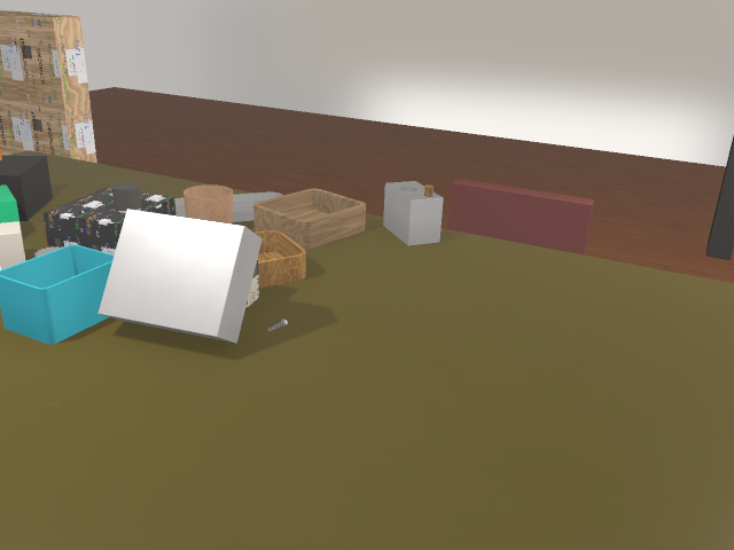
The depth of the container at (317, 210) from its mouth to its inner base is 0.030 m.
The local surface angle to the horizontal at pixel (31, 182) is 90 degrees.
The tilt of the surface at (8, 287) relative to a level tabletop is 89 degrees.
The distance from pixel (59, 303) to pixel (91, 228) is 0.221 m.
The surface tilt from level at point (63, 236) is 90 degrees.
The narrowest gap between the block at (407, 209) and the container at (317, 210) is 0.031 m.
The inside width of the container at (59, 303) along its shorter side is 0.065 m.
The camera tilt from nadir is 67 degrees.
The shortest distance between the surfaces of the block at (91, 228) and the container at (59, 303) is 0.103 m.
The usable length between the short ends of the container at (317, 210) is 0.106 m.
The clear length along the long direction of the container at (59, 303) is 0.090 m.
